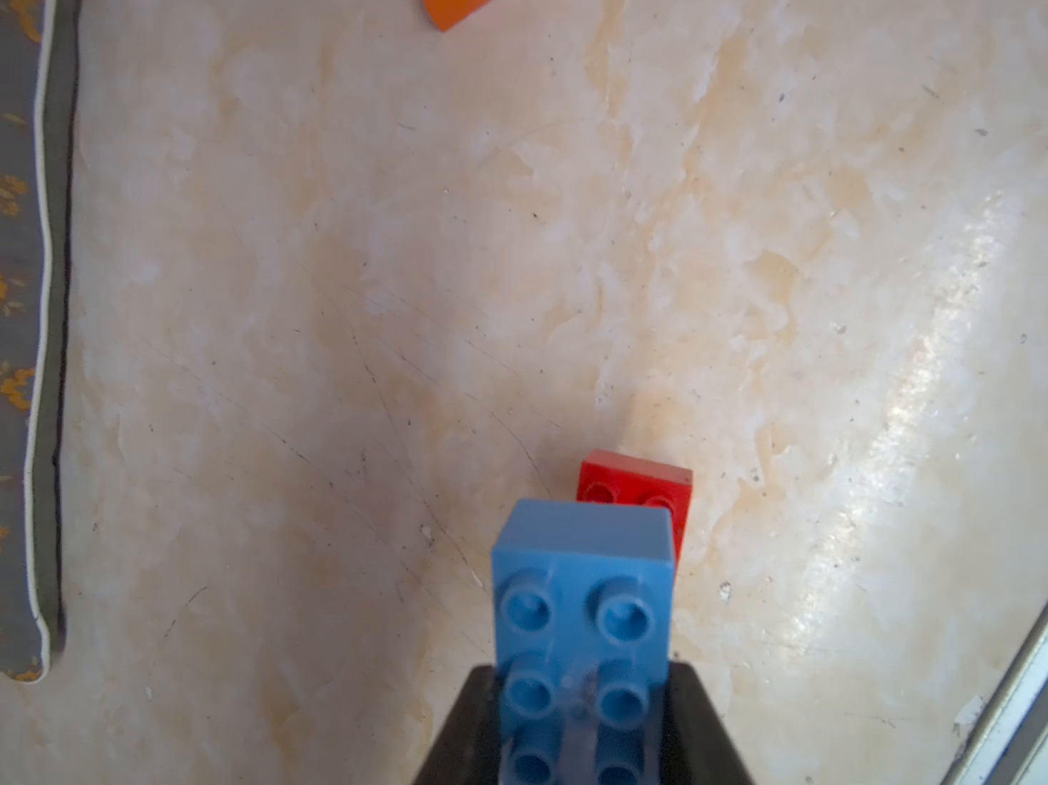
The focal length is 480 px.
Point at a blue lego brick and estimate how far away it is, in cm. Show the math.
Position in the image: (582, 559)
Edges: (500, 672), (665, 681)
Size in pixels = √((665 − 500)² + (681 − 672)²) = 165 px
True size ≈ 2.8 cm
Depth = focal length × true size / size in pixels = 480 × 2.8 / 165 = 8.1 cm
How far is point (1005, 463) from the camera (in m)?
0.180
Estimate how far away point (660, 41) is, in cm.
18.9
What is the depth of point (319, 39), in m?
0.220
